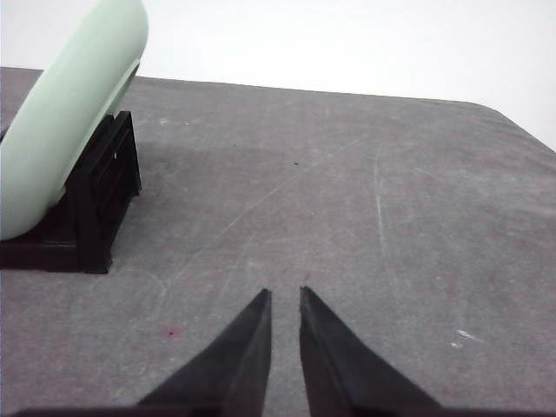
Estimate how far from the lens pixel (267,76) is. Measure in inches. Round it. Just the number.
27

Does pixel (463,106) appear closer to the camera than pixel (108,335) in this picture? True or false?
False.

Not the pixel distance, the real one: how far is pixel (52,134) from pixel (463,106) in inches? Round it. Just the number.
27

What is the depth value of pixel (124,340) in inches? Round it. Just the number.
9

Let me check the distance from pixel (108,335) to pixel (457,325). Measure in inches. Round it. Just the number.
9

